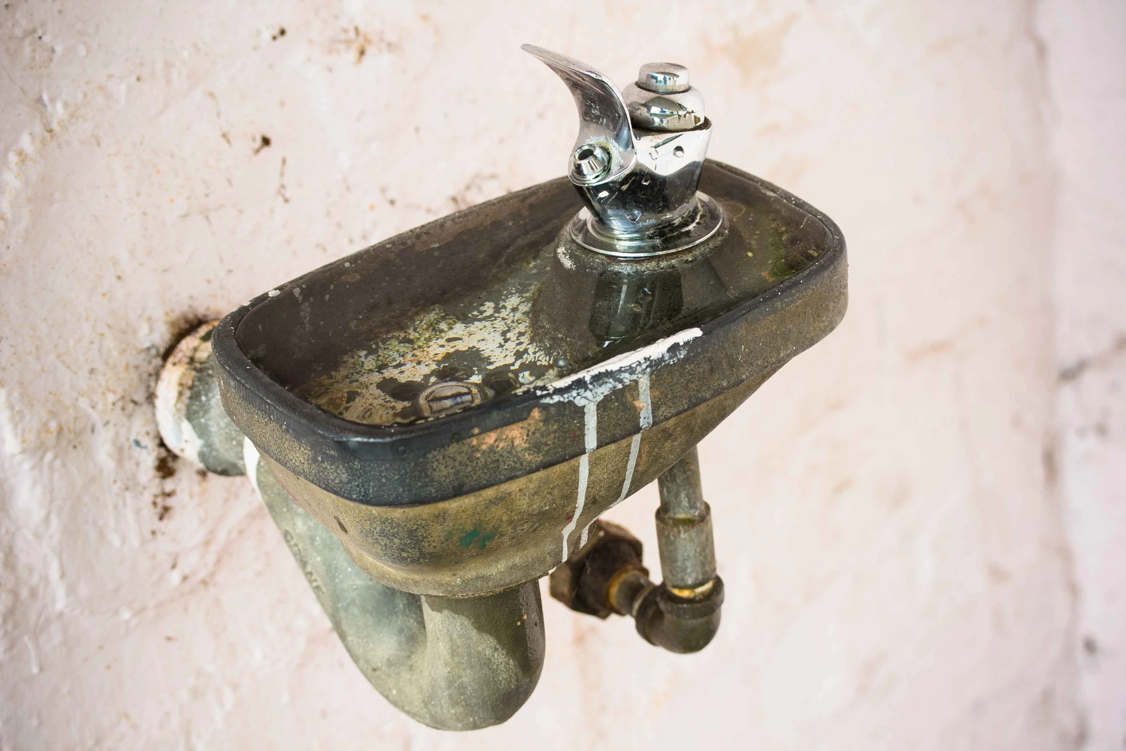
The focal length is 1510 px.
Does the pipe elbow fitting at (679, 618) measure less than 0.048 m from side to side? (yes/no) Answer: Yes
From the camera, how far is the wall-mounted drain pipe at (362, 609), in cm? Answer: It's roughly 56 cm from the lens.
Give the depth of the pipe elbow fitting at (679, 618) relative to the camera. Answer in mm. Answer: Maybe 584 mm.
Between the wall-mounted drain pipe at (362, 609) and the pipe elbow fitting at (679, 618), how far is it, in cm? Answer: I get 12 cm.
